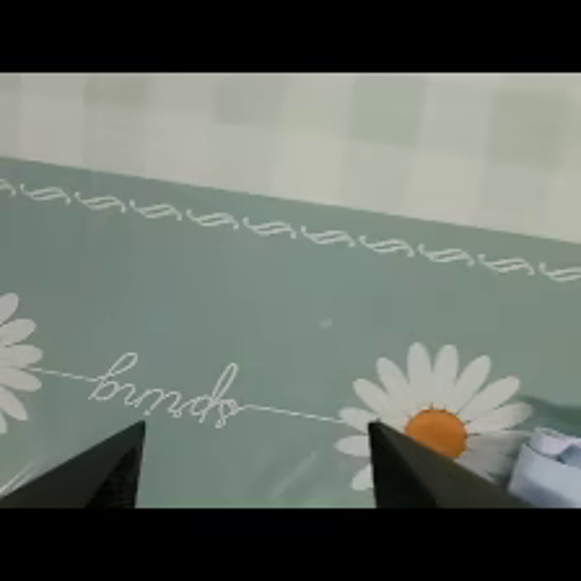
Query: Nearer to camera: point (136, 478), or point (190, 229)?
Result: Point (136, 478)
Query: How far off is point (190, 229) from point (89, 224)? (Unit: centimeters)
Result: 6.3 cm
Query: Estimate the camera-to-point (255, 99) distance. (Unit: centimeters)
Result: 35.3 cm
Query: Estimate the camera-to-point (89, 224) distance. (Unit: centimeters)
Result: 37.0 cm
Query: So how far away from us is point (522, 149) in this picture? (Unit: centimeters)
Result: 34.6 cm
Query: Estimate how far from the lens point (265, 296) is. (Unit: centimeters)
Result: 37.0 cm
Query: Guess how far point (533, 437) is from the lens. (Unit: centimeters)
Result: 36.8 cm
